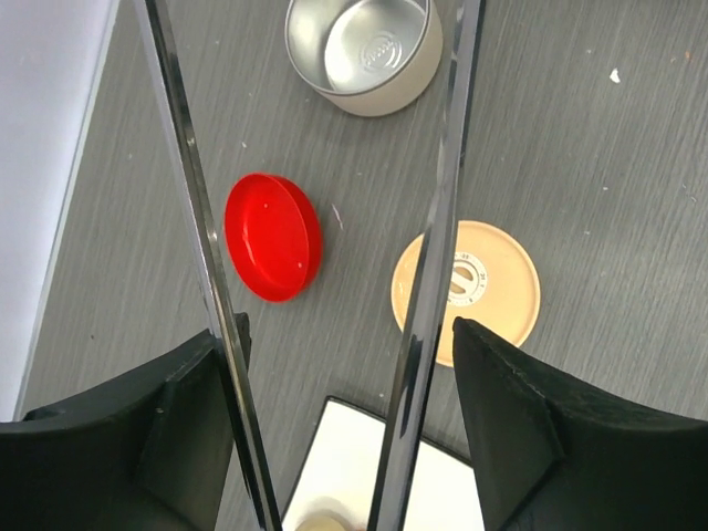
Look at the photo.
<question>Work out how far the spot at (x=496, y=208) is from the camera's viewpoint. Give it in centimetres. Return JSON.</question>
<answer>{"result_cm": 37.8}</answer>
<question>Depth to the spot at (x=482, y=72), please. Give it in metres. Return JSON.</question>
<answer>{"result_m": 0.384}</answer>
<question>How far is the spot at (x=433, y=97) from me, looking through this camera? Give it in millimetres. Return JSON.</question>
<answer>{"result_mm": 399}</answer>
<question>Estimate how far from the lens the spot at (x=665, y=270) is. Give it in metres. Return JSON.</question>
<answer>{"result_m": 0.334}</answer>
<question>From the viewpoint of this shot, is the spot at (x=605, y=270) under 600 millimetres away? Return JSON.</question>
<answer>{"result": true}</answer>
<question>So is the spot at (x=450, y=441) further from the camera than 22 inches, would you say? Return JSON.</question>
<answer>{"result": false}</answer>
